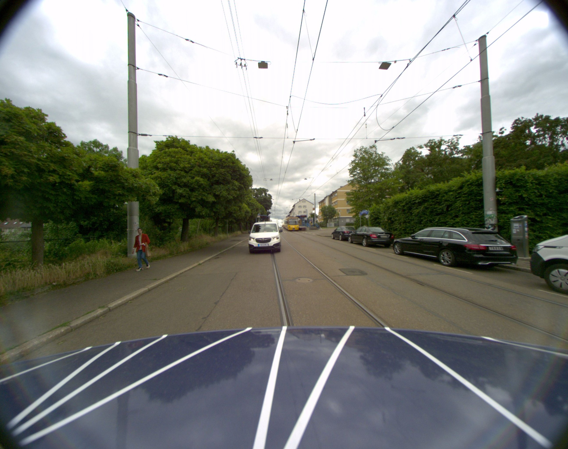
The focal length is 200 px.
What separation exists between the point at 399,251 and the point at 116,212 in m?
12.1

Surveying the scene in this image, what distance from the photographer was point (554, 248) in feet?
14.9

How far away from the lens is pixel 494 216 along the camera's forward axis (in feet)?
30.1

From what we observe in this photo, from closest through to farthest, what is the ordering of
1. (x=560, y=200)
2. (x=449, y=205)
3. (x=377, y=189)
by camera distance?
1. (x=560, y=200)
2. (x=449, y=205)
3. (x=377, y=189)

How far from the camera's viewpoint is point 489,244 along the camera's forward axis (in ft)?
21.0

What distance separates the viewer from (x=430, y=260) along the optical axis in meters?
8.81

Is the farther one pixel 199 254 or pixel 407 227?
pixel 407 227

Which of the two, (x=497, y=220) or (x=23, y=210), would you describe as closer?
(x=23, y=210)

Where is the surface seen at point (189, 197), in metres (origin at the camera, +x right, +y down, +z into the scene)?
(-4.98, -1.53, 10.33)

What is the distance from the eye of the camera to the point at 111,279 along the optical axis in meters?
6.54

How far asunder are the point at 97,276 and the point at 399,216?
1853cm

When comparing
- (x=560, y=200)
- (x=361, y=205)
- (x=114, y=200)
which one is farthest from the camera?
(x=361, y=205)

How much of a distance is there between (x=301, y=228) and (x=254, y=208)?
1921 centimetres

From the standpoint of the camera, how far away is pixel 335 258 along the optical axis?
9.23 meters

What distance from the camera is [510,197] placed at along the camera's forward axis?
8852 millimetres

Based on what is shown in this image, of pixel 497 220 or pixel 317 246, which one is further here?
pixel 317 246

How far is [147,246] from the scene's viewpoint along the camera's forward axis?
7.33m

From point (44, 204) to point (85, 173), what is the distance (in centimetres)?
112

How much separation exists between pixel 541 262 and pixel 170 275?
34.4 feet

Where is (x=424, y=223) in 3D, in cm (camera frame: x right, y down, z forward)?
(945, -19, 1357)

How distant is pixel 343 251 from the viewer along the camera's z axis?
11.1m

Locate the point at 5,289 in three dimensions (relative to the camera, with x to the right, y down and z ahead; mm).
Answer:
(-6211, 1396, 4425)

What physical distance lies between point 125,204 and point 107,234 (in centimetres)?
1417
